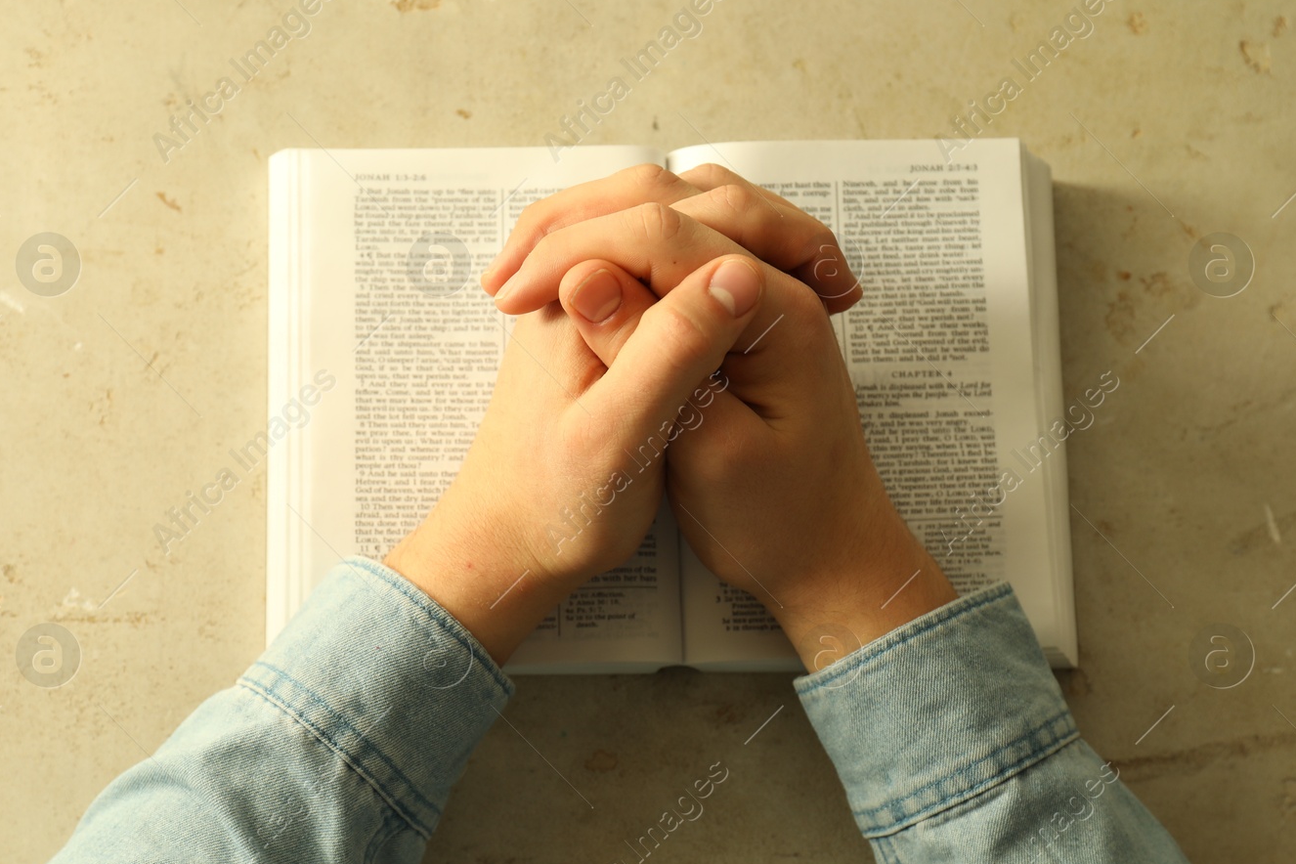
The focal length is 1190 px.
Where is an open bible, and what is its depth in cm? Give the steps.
Pixel: (448, 340)
Endpoints: (273, 359), (1061, 390)
Apparent size = √((1061 − 273)² + (390 − 359)²) = 789 px
Actual size ≈ 28.8 cm
Depth = focal length × actual size ÷ apparent size = 1190 × 28.8 ÷ 789 = 43.4 cm
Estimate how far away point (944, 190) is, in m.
0.440
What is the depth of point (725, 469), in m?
0.370
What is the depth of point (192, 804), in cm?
32.8
